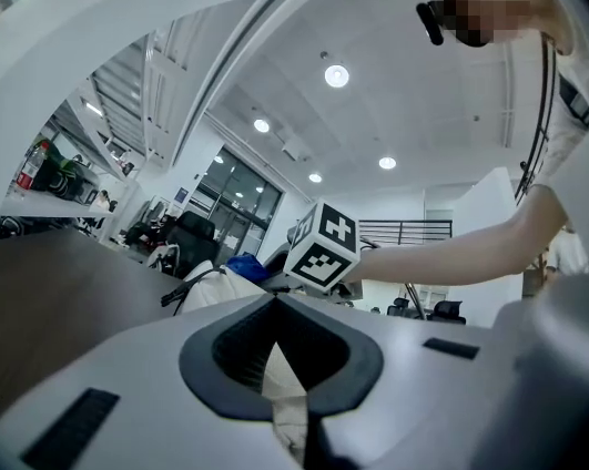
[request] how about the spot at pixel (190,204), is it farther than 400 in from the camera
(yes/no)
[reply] No
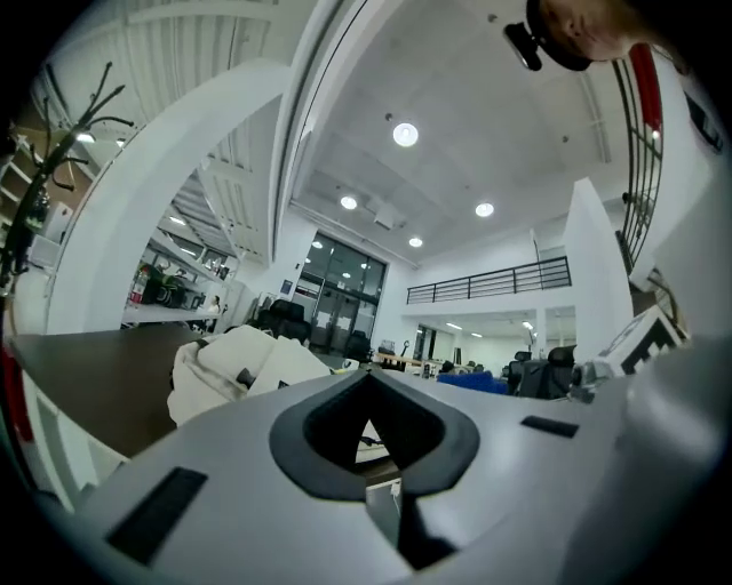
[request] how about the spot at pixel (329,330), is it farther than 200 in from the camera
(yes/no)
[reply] Yes
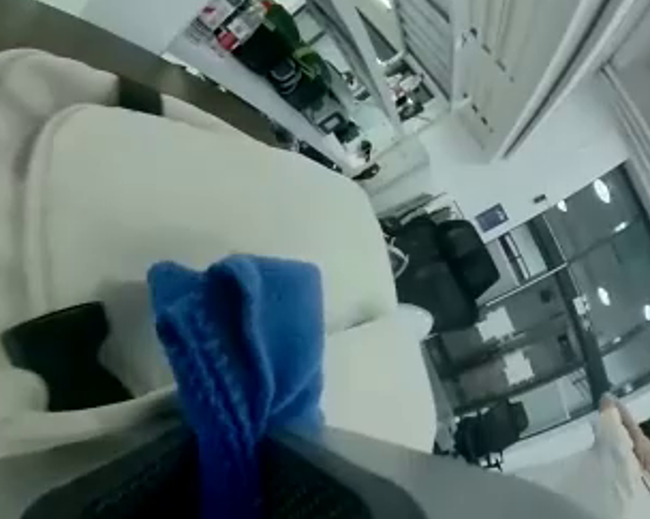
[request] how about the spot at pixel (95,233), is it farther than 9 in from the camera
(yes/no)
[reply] No
